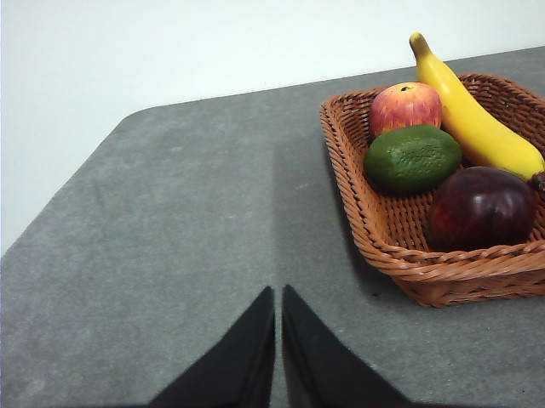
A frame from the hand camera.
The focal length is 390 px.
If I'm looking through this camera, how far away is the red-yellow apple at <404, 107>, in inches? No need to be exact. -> 14 in.
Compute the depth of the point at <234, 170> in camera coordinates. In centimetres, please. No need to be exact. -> 46 cm.
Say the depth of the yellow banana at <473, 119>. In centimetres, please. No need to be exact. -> 35 cm.
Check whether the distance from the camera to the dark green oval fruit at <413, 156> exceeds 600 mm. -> No.
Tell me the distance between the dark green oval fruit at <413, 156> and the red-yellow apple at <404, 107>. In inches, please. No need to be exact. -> 3 in.
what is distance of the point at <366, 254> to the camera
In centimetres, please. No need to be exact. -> 22 cm.
